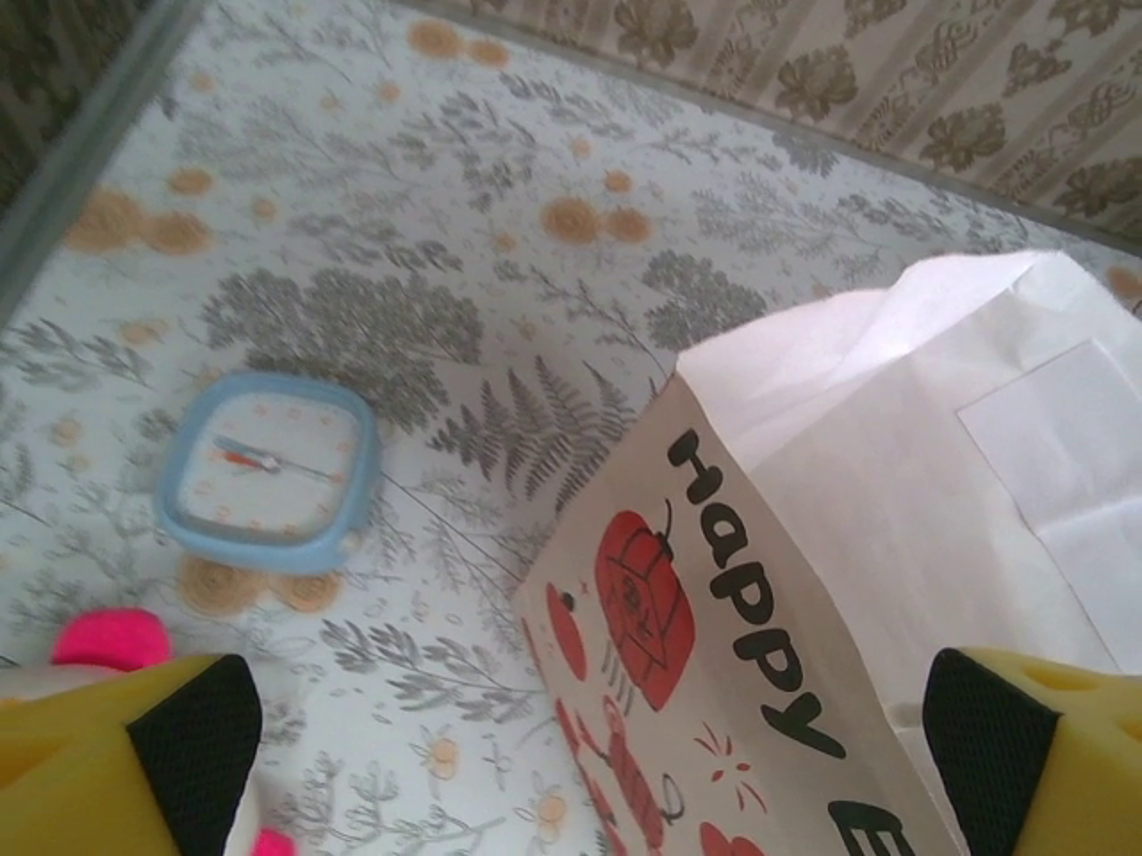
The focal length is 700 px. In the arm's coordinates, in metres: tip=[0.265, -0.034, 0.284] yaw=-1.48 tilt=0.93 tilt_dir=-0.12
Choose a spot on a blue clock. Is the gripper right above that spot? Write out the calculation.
Blue clock: at (266, 466)
Going straight down, the gripper lands at: (439, 743)
Gap right in the image ~ -0.092 m
Gap up in the image ~ 0.118 m
Image right, in the arm's axes = (cos(yaw), sin(yaw)) = (cos(-1.48), sin(-1.48)) = (0.091, -0.996)
Image up, in the arm's axes = (-sin(yaw), cos(yaw)) = (0.996, 0.091)
Move = gap right * image right + gap up * image up = -0.092 * (0.091, -0.996) + 0.118 * (0.996, 0.091) = (0.109, 0.102) m
New position = tip + move = (0.265, -0.034) + (0.109, 0.102) = (0.374, 0.068) m
Distance to move = sqrt(0.109**2 + 0.102**2) = 0.149 m
Lined up (within 0.02 m)? 0.149 >= 0.02, so no
